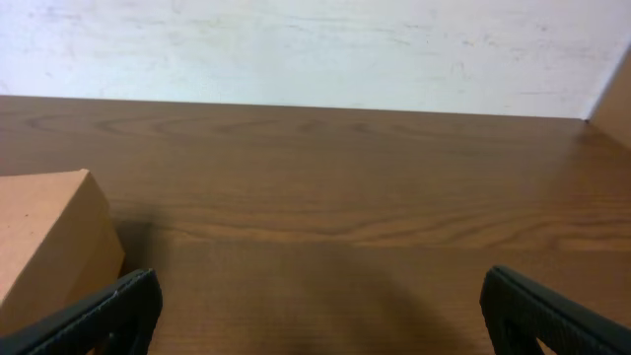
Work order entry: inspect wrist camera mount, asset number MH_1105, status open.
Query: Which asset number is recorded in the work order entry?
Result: Asset number MH_1105.
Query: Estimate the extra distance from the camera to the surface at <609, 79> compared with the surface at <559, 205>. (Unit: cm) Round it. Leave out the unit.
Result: 19
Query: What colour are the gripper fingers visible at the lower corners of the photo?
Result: The gripper fingers are black.
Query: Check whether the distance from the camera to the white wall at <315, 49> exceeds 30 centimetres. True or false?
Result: true
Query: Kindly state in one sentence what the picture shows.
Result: The picture shows a gripper's view of a largely bare wood-grain surface, with a tan, flat-sided object at the left and a pale surface behind.
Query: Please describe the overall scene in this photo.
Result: The photo shows a brown wood-grain surface with a pale, scuffed band running along the top of the view. A tan object with flat faces stands at the left edge, and part of another brownish object or panel is visible at the upper right. Two dark gripper fingers extend into the view from the lower corners.
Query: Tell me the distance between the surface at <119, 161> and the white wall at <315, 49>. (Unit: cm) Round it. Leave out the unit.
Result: 35
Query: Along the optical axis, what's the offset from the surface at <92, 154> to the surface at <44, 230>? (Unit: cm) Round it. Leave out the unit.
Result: -25
